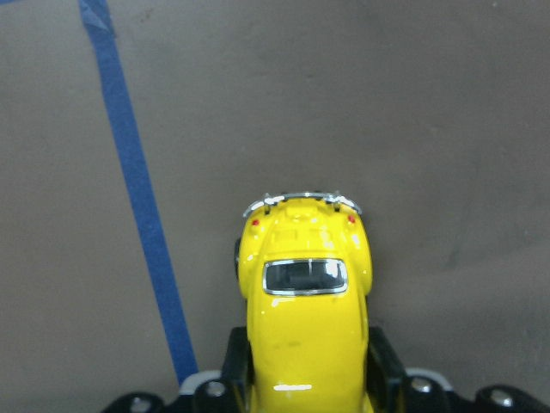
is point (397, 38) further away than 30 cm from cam no
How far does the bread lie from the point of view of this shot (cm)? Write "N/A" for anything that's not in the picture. N/A
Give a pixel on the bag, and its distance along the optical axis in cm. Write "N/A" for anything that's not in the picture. N/A
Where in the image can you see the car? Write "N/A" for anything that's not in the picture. (308, 301)
